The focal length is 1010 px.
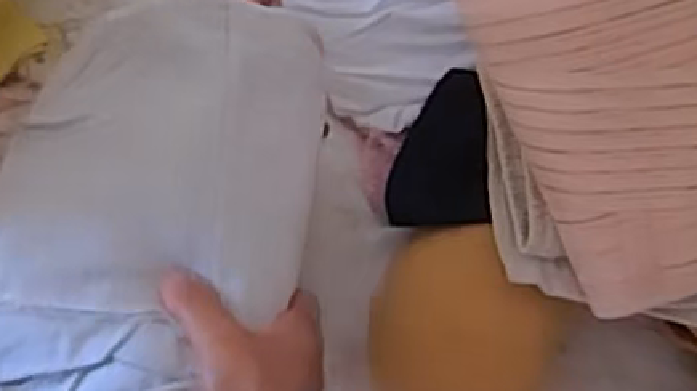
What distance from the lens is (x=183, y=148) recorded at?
1.797 feet

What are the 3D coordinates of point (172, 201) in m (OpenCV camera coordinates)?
(-0.092, 0.002, 0.536)

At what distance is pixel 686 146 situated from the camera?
55.4cm

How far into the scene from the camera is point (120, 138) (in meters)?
0.557

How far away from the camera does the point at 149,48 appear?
572 mm

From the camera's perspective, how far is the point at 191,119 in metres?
0.550

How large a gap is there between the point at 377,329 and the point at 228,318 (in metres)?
0.132

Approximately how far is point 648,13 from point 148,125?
28.2 centimetres

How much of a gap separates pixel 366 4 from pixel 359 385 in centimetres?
25.4

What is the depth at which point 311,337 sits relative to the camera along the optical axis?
51.2 cm

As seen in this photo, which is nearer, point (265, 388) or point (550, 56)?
point (265, 388)

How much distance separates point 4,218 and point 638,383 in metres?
0.403

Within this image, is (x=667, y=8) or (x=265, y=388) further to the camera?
(x=667, y=8)

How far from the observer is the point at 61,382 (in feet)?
1.685

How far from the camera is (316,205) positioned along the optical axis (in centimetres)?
70.9

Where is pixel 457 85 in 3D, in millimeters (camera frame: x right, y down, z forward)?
(74, -74, 677)

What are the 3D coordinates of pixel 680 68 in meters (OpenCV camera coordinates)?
(0.184, -0.070, 0.546)

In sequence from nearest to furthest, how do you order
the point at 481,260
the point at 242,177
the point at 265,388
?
the point at 265,388 → the point at 242,177 → the point at 481,260

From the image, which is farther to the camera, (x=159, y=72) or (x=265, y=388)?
(x=159, y=72)

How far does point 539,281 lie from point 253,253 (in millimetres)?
173

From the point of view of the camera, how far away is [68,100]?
1.902 ft

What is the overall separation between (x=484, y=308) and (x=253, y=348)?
155 millimetres

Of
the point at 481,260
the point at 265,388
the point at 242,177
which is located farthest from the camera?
the point at 481,260
